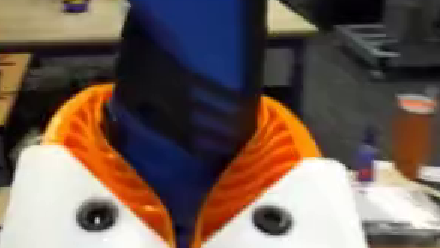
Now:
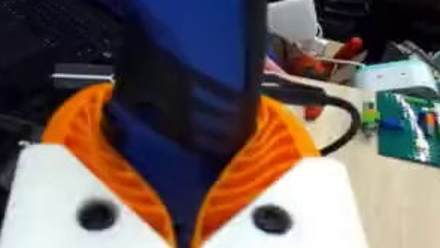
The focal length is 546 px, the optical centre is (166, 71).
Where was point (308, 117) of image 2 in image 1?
hidden
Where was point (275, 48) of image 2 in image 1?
hidden
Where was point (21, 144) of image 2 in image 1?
out of view
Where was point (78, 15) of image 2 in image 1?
out of view
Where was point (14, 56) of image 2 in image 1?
out of view
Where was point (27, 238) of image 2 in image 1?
on the gripper
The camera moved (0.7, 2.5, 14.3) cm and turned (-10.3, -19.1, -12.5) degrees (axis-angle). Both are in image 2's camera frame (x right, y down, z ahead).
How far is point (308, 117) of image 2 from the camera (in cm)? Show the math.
Match in image 1: hidden, so can't triangulate
Depth ≈ 79.2 cm
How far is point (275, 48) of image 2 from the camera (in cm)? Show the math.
Match in image 1: hidden, so can't triangulate
Depth ≈ 115.3 cm
